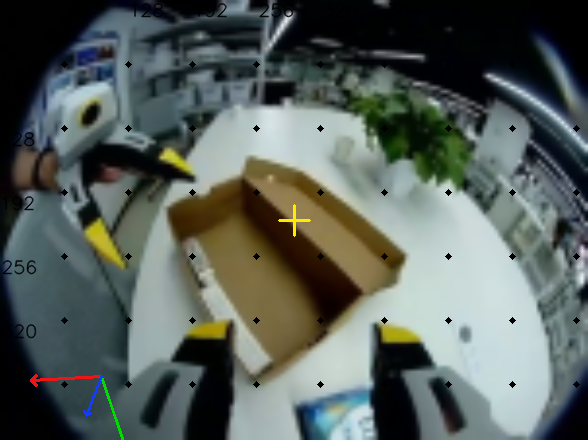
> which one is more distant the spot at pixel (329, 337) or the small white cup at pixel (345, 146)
small white cup at pixel (345, 146)
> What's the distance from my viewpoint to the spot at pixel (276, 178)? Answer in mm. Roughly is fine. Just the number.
401
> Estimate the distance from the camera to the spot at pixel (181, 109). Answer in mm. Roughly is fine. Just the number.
1452
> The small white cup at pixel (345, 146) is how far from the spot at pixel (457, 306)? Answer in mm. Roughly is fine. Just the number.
550
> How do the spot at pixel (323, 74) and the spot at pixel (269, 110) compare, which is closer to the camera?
spot at pixel (269, 110)
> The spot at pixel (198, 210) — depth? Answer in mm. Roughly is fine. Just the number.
305
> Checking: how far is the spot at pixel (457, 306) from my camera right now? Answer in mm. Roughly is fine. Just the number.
290
